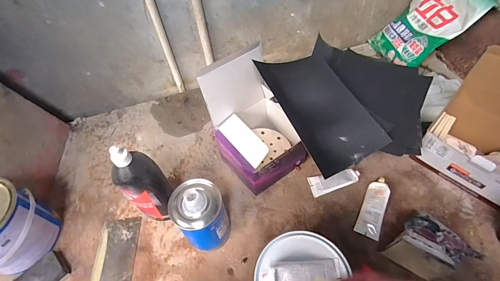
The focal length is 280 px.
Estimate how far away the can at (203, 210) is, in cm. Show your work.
Edges: (200, 178), (200, 250)
Physical size ≈ 14.5 cm
Apparent size = 250 - 178 = 72 px
Depth = focal length * physical size / apparent size = 280 * 14.5 / 72 = 56.4 cm
